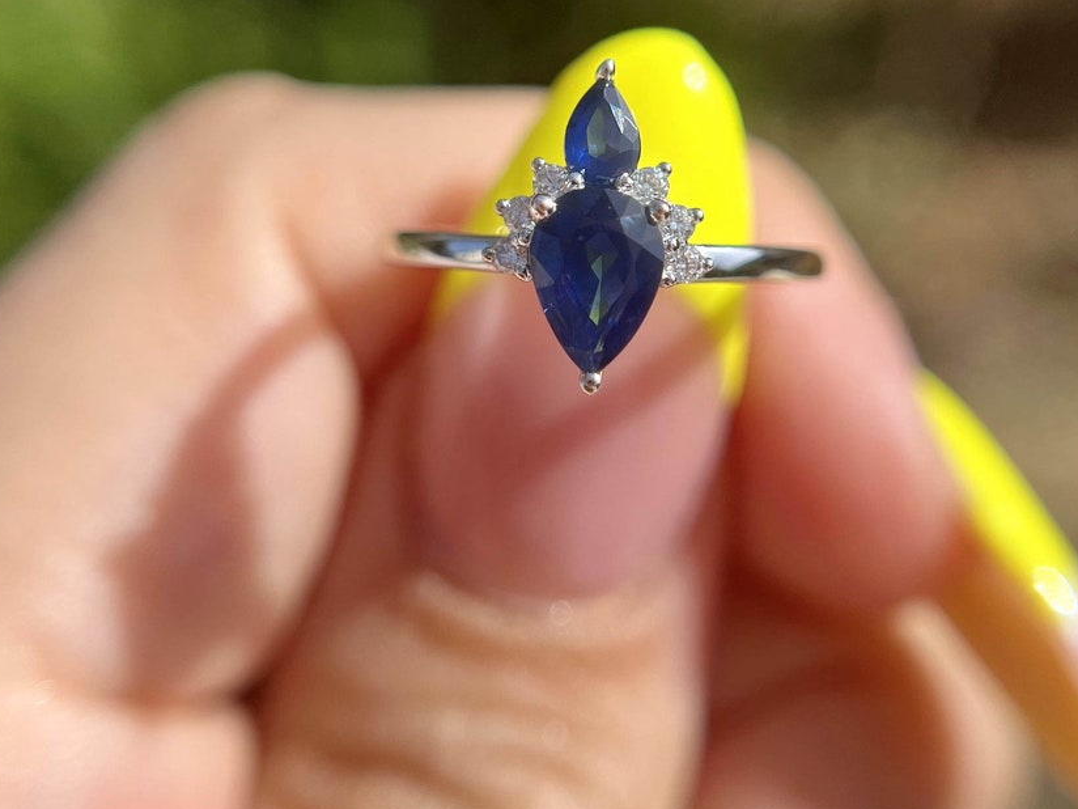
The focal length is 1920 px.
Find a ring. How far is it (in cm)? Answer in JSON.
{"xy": [601, 236], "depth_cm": 7.9}
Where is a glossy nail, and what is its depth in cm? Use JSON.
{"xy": [527, 398], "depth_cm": 8.6}
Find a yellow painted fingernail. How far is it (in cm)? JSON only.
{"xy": [1052, 631], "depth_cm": 10.1}
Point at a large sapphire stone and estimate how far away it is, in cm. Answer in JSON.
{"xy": [595, 271], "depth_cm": 7.9}
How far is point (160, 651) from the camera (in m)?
0.094
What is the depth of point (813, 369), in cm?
10.1
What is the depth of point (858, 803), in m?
0.117
